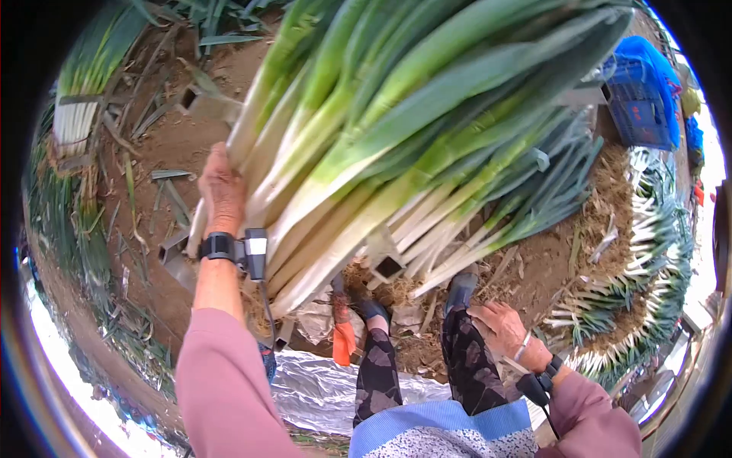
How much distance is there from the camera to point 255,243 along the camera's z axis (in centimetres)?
28.0

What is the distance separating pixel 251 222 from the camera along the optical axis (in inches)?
12.71

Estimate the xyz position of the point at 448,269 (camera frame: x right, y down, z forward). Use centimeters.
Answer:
(23.1, 9.6, 69.5)

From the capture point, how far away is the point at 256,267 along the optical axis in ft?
0.89

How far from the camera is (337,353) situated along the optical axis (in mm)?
663

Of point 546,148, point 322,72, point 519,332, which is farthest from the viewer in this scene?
point 546,148

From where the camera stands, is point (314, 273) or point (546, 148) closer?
point (314, 273)

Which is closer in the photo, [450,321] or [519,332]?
[519,332]

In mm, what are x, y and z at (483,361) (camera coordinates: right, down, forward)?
(266, 298, 467)

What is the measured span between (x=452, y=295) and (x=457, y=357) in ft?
0.76

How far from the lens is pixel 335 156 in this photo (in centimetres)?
22.9

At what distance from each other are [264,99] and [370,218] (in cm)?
22.2

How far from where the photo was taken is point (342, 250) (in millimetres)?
315

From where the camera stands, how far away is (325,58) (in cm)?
18.7

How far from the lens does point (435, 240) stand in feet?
1.85

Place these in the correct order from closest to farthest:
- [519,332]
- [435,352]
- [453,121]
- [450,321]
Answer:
1. [453,121]
2. [519,332]
3. [450,321]
4. [435,352]

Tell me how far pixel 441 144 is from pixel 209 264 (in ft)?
0.97

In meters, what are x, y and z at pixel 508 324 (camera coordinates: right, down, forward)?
(0.224, 0.142, 0.324)

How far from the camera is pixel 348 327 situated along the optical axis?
0.67 meters

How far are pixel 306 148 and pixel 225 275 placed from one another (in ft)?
0.55

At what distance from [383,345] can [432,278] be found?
0.24m

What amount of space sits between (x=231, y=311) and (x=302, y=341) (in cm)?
76.0

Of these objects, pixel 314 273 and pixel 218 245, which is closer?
pixel 218 245
